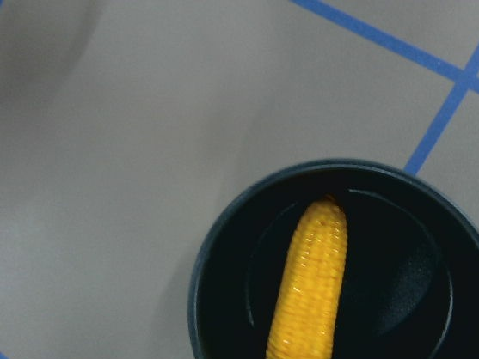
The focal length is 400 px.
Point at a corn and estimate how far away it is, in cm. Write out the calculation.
Pixel: (298, 352)
Opposite edges: (280, 286), (338, 297)
Span in the image = sqrt((338 - 280)**2 + (297 - 286)**2) = 59 px
Real span ~ 3.9 cm
Depth = focal length * real span / span in the image = 400 * 3.9 / 59 = 26.4 cm
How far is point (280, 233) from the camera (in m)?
0.307
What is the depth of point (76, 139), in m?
0.351
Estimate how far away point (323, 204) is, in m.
0.274
